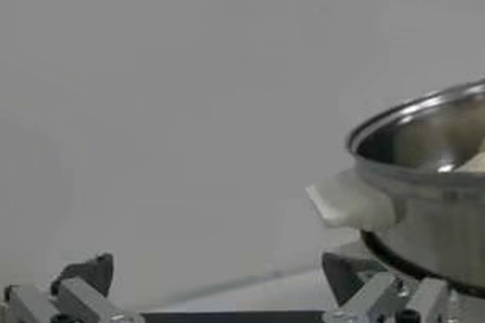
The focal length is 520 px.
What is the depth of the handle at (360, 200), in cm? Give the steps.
True size: about 4.3 cm
Endpoints: (322, 218), (382, 191)
Size in the image = sqrt((382 - 322)^2 + (218 - 191)^2) = 66 px
Distance = focal length * true size / size in the image = 520 * 4.3 / 66 = 33.9 cm
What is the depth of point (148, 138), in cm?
67.9
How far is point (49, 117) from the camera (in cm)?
67.9
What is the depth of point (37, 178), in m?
0.695
